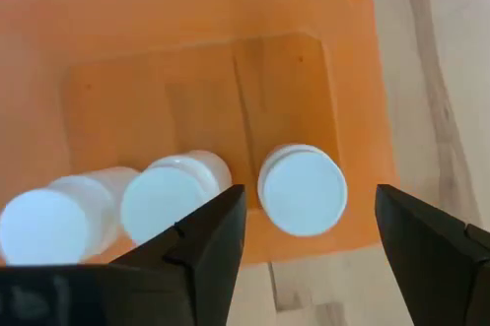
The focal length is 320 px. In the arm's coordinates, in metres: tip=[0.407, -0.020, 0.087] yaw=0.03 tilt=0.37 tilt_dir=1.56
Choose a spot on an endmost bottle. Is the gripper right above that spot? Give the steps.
Endmost bottle: pixel (303, 188)
Going straight down, the gripper lands at: (313, 195)
Offset right in the image ≈ -0.005 m
Offset up in the image ≈ 0.002 m
Image right, in the arm's axes = (cos(yaw), sin(yaw)) = (cos(0.03), sin(0.03)) = (1.000, 0.030)
Image up, in the arm's axes = (-sin(yaw), cos(yaw)) = (-0.030, 1.000)
Move = offset right × image right + offset up × image up = -0.005 × (1.000, 0.030) + 0.002 × (-0.030, 1.000) = (-0.005, 0.002) m
Target = tip + move = (0.407, -0.020) + (-0.005, 0.002) = (0.402, -0.018) m
Length of the move = √((-0.005)² + 0.002²) = 0.005 m
Lined up (within 0.02 m)? 0.005 < 0.02, so yes
